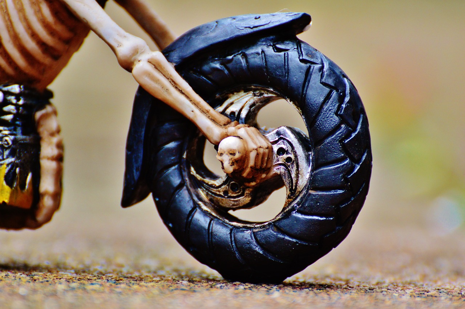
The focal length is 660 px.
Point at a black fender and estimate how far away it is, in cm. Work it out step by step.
Pixel: (177, 58)
Edge pixels: (121, 203), (287, 12)
Span in the image = √((287 - 121)² + (203 - 12)²) = 253 px
True span ≈ 5.9 cm
Distance = focal length × true span / span in the image = 660 × 5.9 / 253 = 15.4 cm
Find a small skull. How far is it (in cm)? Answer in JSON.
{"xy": [231, 154], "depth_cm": 14.0}
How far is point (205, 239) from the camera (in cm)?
14.6
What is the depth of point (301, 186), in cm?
14.1
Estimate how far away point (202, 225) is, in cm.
14.6
